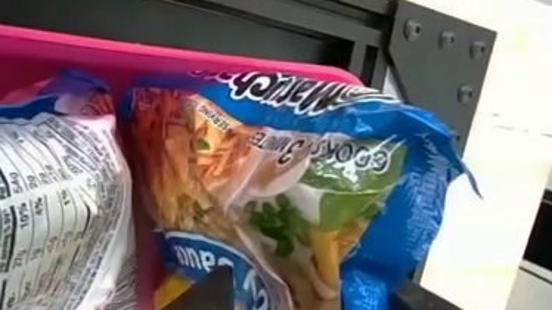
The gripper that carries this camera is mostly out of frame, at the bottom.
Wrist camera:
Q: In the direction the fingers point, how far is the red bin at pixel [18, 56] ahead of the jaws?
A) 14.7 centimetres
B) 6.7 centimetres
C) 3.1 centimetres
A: C) 3.1 centimetres
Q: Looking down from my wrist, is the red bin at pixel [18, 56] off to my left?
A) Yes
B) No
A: A) Yes
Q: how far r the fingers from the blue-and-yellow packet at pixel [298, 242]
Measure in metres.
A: 0.019 metres
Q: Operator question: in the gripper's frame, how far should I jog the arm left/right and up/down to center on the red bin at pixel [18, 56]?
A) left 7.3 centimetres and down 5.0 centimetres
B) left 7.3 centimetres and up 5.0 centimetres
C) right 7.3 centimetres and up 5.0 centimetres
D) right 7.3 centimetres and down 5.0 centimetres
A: B) left 7.3 centimetres and up 5.0 centimetres
